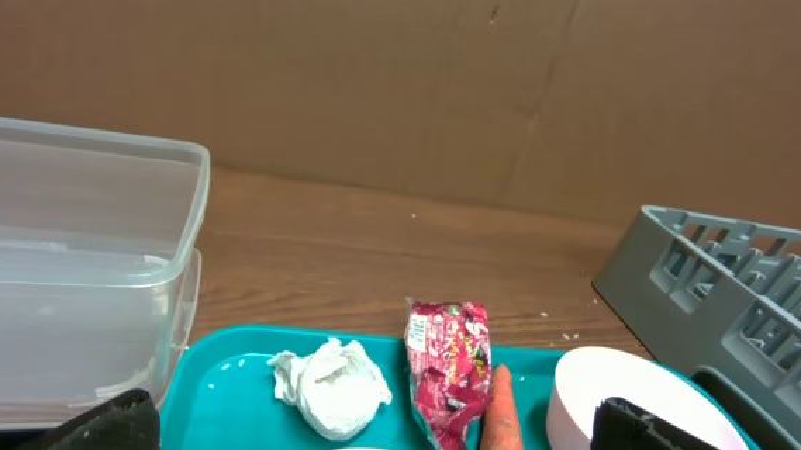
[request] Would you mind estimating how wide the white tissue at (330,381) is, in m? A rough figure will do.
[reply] Probably around 0.06m.
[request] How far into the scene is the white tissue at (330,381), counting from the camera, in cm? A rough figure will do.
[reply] The camera is 28cm from the white tissue at (330,381).
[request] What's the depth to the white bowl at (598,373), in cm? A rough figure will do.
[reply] The camera is 34cm from the white bowl at (598,373).
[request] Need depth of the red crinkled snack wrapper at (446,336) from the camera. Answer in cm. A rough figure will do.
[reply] Estimated at 34cm.
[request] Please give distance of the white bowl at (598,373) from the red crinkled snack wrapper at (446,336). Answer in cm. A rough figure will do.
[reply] The distance is about 12cm.
